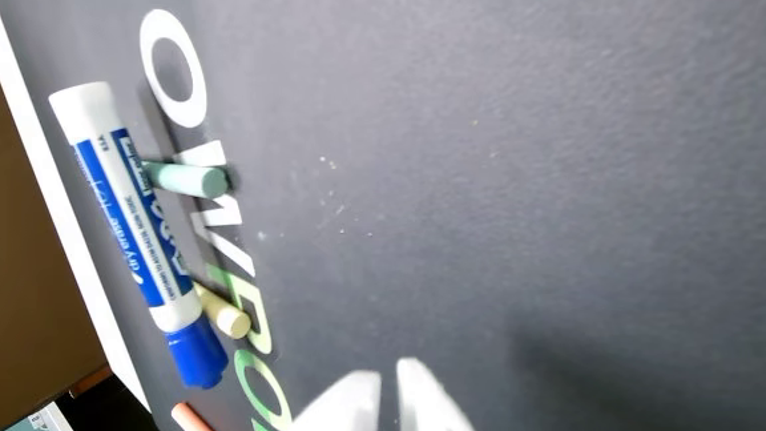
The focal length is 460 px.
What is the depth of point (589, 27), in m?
0.065
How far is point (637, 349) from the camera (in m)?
0.077
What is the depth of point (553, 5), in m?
0.068
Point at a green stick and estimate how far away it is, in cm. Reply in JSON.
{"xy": [193, 180], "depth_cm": 14.8}
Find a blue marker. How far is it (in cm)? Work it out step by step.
Position in the image: (134, 225)
Edges: (76, 86), (208, 387)
Apparent size = √((208 - 76)² + (387 - 86)²) = 329 px
Physical size ≈ 11.7 cm
Distance from the camera = focal length × physical size / apparent size = 460 × 11.7 / 329 = 16.4 cm
